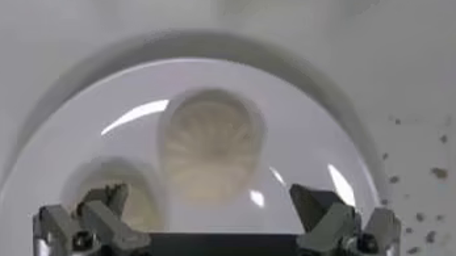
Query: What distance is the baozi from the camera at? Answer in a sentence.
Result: The camera is separated from the baozi by 35.0 cm.
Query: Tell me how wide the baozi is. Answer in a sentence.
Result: The baozi has a width of 8.4 cm.
